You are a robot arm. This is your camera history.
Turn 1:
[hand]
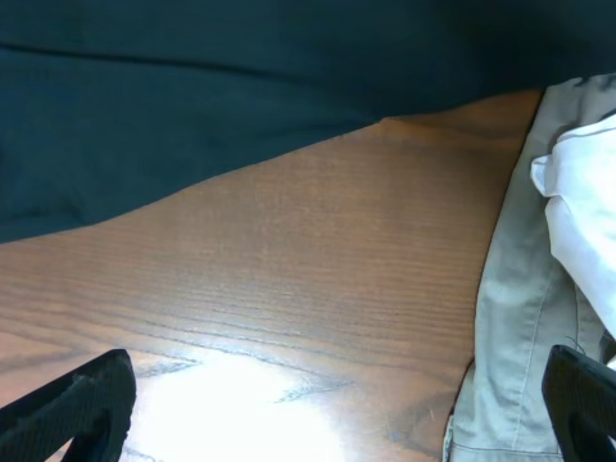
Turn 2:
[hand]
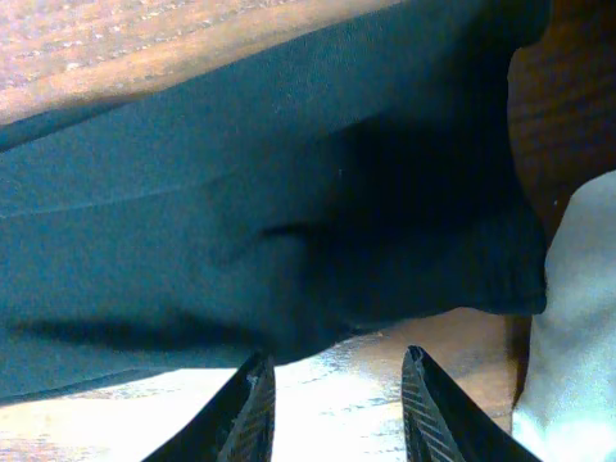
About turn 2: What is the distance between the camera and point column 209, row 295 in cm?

Close to 13.6cm.

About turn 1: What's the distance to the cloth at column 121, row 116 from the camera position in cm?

That's 33.2cm.

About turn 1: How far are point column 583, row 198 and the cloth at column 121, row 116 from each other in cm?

Straight line: 34.6cm.

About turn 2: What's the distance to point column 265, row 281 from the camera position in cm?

Its depth is about 13.3cm.

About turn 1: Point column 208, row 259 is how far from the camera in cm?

The depth is 31.7cm.

